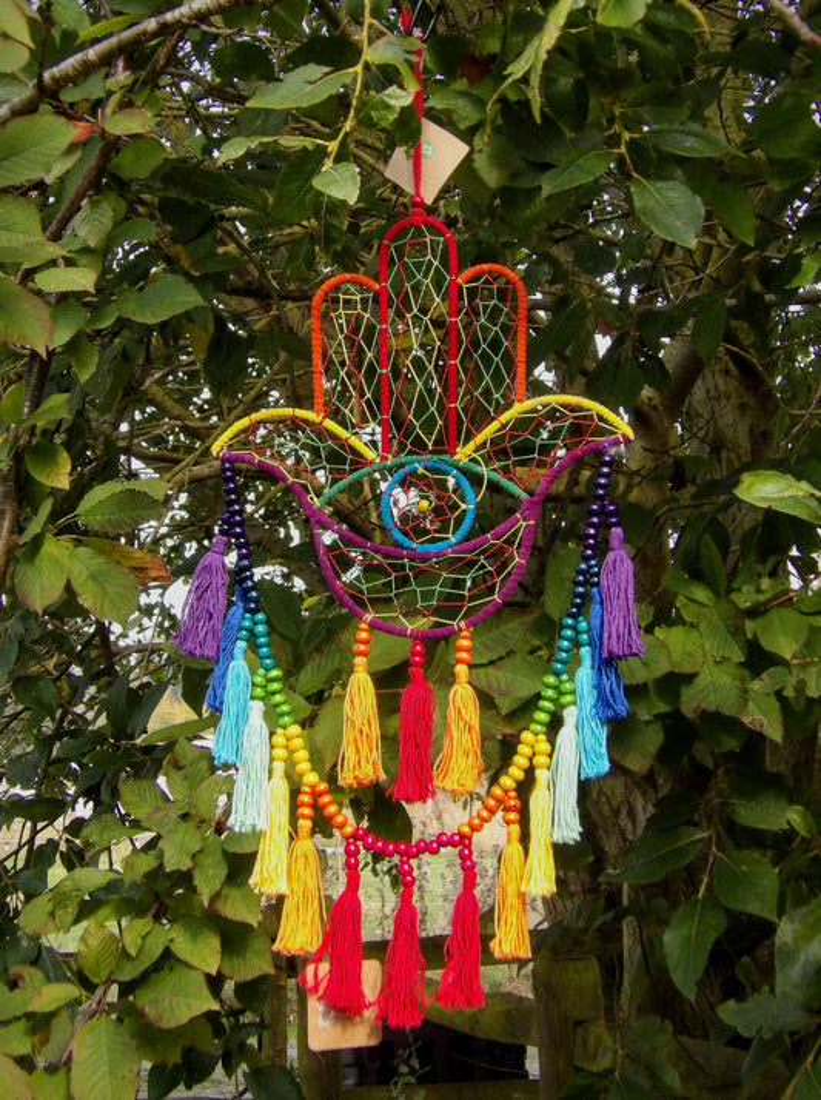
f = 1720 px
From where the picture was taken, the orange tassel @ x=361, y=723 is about 1.21 m away.
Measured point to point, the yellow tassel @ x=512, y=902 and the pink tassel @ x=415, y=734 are 0.14 m apart.
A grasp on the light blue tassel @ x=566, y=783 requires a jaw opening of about 0.02 m.
